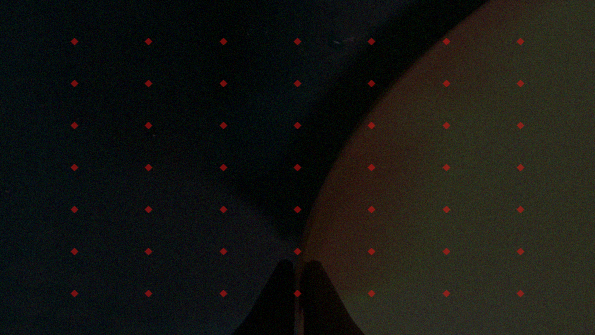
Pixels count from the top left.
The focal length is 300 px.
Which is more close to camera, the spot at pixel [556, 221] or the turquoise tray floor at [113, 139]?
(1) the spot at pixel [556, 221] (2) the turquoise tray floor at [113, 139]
2
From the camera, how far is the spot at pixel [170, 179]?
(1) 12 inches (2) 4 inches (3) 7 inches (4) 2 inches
2
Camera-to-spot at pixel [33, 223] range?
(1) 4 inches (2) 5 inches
1
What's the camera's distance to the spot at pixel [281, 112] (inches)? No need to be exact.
3 inches
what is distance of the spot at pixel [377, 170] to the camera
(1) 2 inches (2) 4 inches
2
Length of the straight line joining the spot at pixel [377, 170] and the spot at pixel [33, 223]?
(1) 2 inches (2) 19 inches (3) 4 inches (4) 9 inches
3
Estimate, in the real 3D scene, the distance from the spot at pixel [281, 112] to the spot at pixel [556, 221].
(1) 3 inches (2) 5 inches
2
